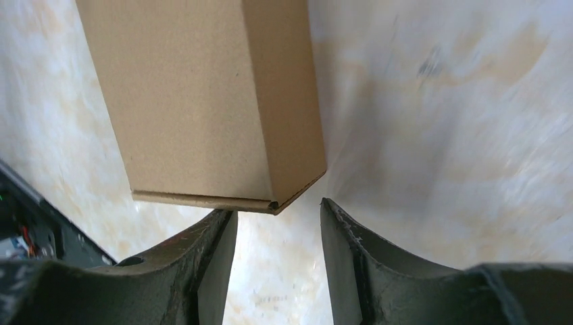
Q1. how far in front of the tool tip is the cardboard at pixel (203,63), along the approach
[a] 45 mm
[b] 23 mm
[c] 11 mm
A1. [c] 11 mm

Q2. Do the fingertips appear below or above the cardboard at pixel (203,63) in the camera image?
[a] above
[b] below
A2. [b] below

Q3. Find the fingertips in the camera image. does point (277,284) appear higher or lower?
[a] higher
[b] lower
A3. [b] lower

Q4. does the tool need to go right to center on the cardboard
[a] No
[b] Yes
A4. [a] No

